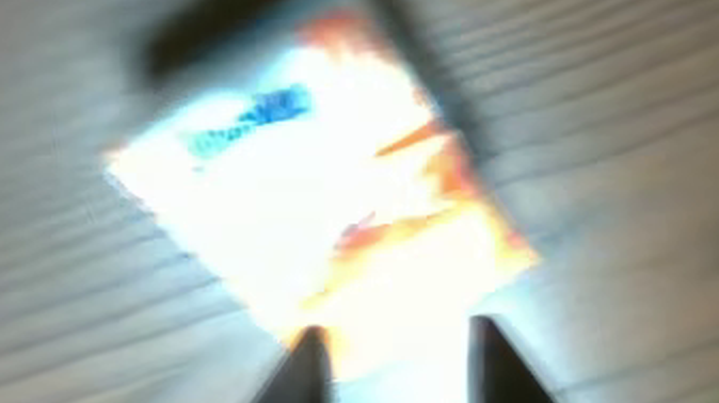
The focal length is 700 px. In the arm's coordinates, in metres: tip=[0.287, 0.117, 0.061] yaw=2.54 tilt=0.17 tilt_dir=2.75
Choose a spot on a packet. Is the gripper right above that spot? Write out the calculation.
Packet: at (295, 165)
Where the gripper would land: (349, 219)
Offset right in the image ≈ -0.010 m
Offset up in the image ≈ 0.013 m
Image right, in the arm's axes = (cos(yaw), sin(yaw)) = (cos(2.54), sin(2.54)) = (-0.824, 0.566)
Image up, in the arm's axes = (-sin(yaw), cos(yaw)) = (-0.566, -0.824)
Move = offset right × image right + offset up × image up = -0.010 × (-0.824, 0.566) + 0.013 × (-0.566, -0.824) = (0.001, -0.016) m
New position = tip + move = (0.287, 0.117) + (0.001, -0.016) = (0.288, 0.101) m
Length of the move = √(0.001² + (-0.016)²) = 0.016 m
Lined up (within 0.02 m)? 0.016 < 0.02, so yes
